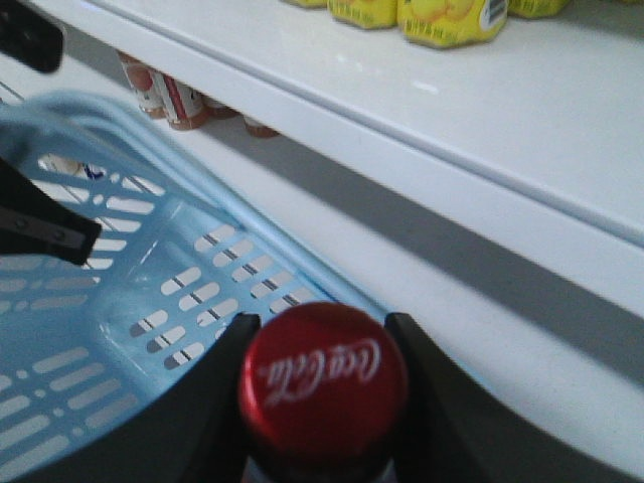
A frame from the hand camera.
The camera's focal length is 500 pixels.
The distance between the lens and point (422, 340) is 10.3 cm.
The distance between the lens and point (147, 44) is 39.9 cm.
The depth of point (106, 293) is 38.7 cm.
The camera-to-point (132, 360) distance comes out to 37.4 cm.
